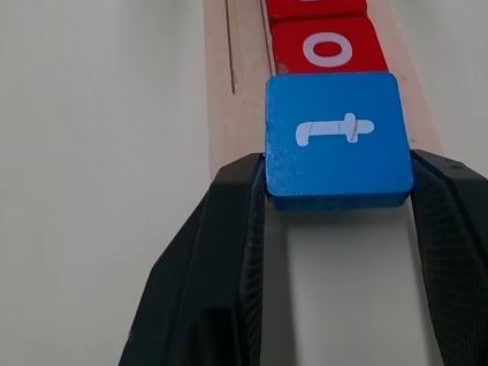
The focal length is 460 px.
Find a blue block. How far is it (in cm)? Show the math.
Position in the image: (336, 135)
Edge pixels: (266, 143), (406, 139)
Apparent span = sqrt((406 - 266)**2 + (143 - 139)**2) = 140 px
True span ~ 2.9 cm
Depth = focal length * true span / apparent span = 460 * 2.9 / 140 = 9.5 cm
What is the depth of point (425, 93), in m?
0.140
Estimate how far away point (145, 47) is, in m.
0.150
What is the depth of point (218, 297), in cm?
6.1
